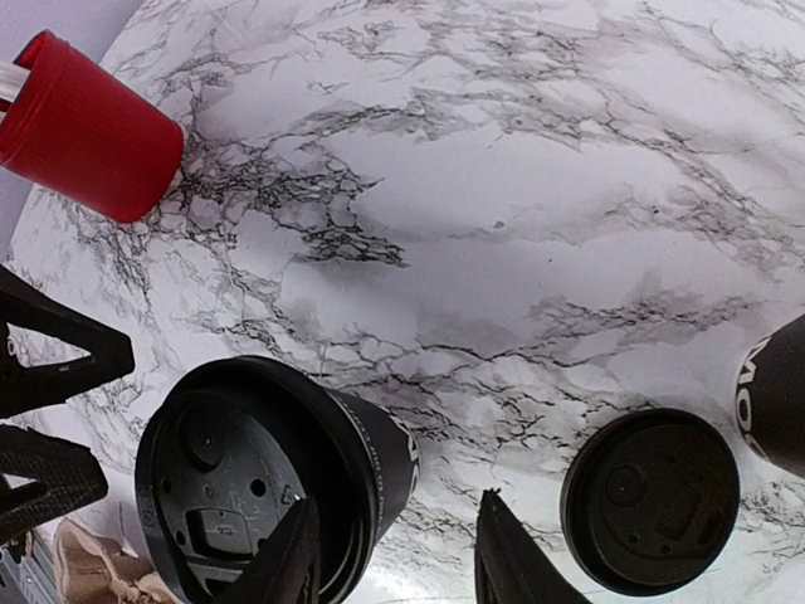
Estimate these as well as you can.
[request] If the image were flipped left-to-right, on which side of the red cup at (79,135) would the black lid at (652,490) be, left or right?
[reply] Left.
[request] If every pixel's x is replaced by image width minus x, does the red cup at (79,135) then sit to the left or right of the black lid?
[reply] Right.
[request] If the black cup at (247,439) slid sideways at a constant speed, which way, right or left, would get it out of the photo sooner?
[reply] Left.
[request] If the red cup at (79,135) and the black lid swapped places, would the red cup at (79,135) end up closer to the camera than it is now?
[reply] Yes.
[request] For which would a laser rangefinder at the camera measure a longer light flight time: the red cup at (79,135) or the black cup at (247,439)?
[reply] The red cup.
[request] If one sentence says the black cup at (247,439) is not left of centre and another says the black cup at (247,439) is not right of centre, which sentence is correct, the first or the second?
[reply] The second.
